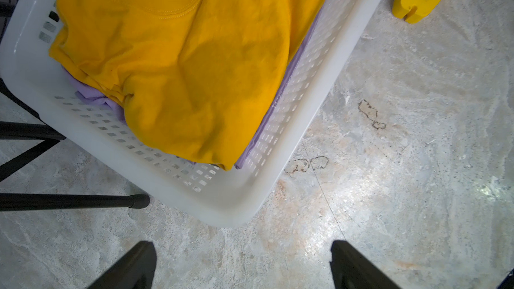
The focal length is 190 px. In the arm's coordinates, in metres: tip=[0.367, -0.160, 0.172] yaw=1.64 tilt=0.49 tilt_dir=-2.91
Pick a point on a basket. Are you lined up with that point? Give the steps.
Basket: pixel (238, 204)
Spot straight below the gripper: (249, 209)
Offset right in the image: about -0.009 m
Offset up in the image: about 0.003 m
Image right, in the arm's axes = (cos(yaw), sin(yaw)) = (cos(1.64), sin(1.64)) = (-0.069, 0.998)
Image up, in the arm's axes = (-sin(yaw), cos(yaw)) = (-0.998, -0.069)
Move = offset right * image right + offset up * image up = -0.009 * (-0.069, 0.998) + 0.003 * (-0.998, -0.069) = (-0.002, -0.009) m
Goal = tip + move = (0.367, -0.160) + (-0.002, -0.009) = (0.365, -0.169) m
Length of the move = sqrt((-0.002)^2 + (-0.009)^2) = 0.009 m
Lined up (within 0.02 m)? 0.009 < 0.02, so yes
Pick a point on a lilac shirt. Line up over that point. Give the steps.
Lilac shirt: pixel (97, 99)
Spot straight below the gripper: (249, 209)
Offset right in the image: about -0.154 m
Offset up in the image: about 0.092 m
Image right, in the arm's axes = (cos(yaw), sin(yaw)) = (cos(1.64), sin(1.64)) = (-0.069, 0.998)
Image up, in the arm's axes = (-sin(yaw), cos(yaw)) = (-0.998, -0.069)
Move = offset right * image right + offset up * image up = -0.154 * (-0.069, 0.998) + 0.092 * (-0.998, -0.069) = (-0.081, -0.160) m
Goal = tip + move = (0.367, -0.160) + (-0.081, -0.160) = (0.286, -0.320) m
Length of the move = sqrt((-0.081)^2 + (-0.160)^2) = 0.179 m
Already lined up (within 0.02 m)? 0.179 >= 0.02, so no
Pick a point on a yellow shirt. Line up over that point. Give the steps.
Yellow shirt: pixel (194, 72)
Spot straight below the gripper: (249, 209)
Offset right in the image: about -0.054 m
Offset up in the image: about 0.113 m
Image right, in the arm's axes = (cos(yaw), sin(yaw)) = (cos(1.64), sin(1.64)) = (-0.069, 0.998)
Image up, in the arm's axes = (-sin(yaw), cos(yaw)) = (-0.998, -0.069)
Move = offset right * image right + offset up * image up = -0.054 * (-0.069, 0.998) + 0.113 * (-0.998, -0.069) = (-0.109, -0.062) m
Goal = tip + move = (0.367, -0.160) + (-0.109, -0.062) = (0.258, -0.222) m
Length of the move = sqrt((-0.109)^2 + (-0.062)^2) = 0.125 m
Already lined up (within 0.02 m)? 0.125 >= 0.02, so no
